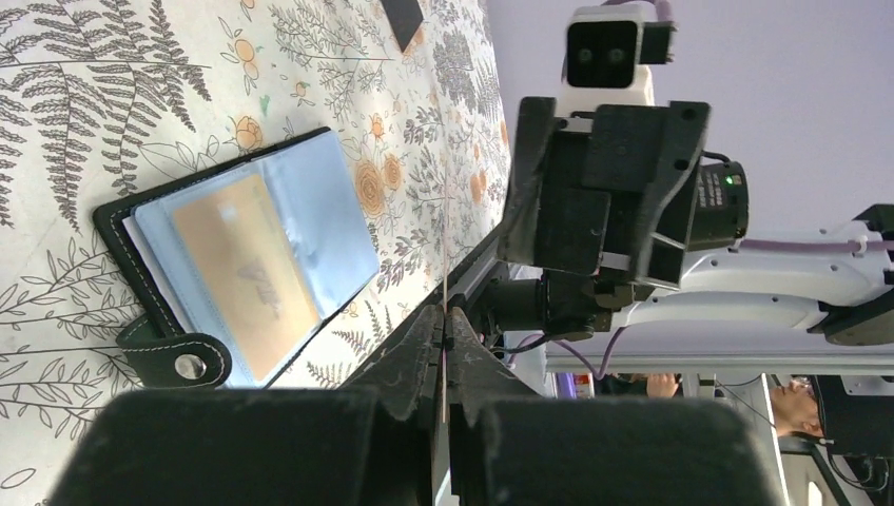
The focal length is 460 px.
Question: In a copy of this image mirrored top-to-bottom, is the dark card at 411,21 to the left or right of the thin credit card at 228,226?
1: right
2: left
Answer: 1

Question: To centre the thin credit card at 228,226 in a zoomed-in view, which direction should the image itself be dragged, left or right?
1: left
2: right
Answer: 2

